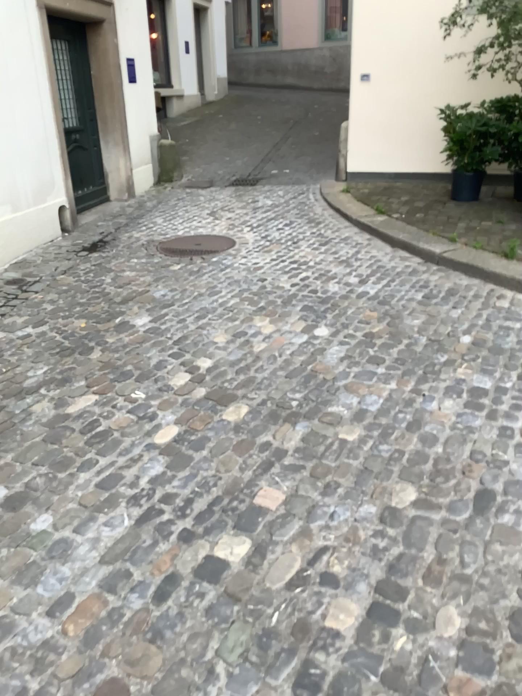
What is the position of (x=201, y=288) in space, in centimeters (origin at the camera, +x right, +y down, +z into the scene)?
(-42, -38, 411)

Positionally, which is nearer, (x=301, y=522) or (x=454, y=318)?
(x=301, y=522)

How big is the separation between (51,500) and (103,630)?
64cm

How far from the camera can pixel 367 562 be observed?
1.79 meters

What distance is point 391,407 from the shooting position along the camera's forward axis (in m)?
2.61

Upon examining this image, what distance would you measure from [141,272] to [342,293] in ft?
5.40

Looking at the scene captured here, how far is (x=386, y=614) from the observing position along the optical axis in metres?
1.63

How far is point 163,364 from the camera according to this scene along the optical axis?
3.06 meters

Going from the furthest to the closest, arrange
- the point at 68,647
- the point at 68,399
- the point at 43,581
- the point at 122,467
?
the point at 68,399 → the point at 122,467 → the point at 43,581 → the point at 68,647

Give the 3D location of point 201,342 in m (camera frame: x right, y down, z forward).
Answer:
(-0.34, 0.01, 3.29)

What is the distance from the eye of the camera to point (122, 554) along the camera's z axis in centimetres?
186

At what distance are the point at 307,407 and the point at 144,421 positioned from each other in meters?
0.75

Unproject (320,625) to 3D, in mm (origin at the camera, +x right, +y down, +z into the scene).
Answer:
(172, 803, 1602)

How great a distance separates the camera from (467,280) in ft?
13.6

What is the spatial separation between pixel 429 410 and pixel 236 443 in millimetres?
892

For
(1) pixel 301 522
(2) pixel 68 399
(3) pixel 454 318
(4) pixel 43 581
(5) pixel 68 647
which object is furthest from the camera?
(3) pixel 454 318

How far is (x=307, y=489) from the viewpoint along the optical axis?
2117 millimetres

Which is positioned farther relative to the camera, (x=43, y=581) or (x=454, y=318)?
(x=454, y=318)

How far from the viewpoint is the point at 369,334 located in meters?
3.33

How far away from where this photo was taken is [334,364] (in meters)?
3.01

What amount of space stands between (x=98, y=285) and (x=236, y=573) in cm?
300

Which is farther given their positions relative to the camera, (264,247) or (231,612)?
(264,247)

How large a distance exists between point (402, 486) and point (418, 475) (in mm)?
95
